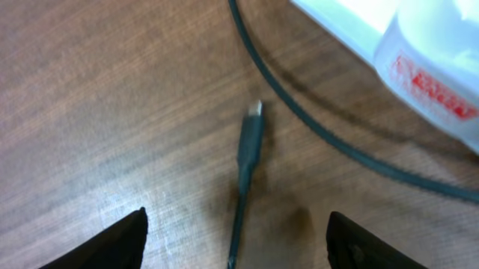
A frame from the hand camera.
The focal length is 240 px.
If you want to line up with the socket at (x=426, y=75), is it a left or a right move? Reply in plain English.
The socket at (x=426, y=75) lies to the gripper's right.
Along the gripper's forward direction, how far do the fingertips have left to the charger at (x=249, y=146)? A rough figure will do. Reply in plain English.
Along the tool axis, the charger at (x=249, y=146) sits beyond the tool tip by 3 centimeters.
